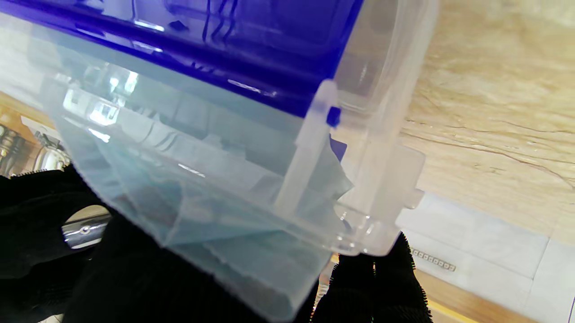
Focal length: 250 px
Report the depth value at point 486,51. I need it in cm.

7.5

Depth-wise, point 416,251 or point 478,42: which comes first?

point 478,42

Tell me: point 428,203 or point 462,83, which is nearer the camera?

point 462,83

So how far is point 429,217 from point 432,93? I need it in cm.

30.7

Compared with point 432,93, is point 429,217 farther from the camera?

yes

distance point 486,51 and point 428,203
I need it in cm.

33.4

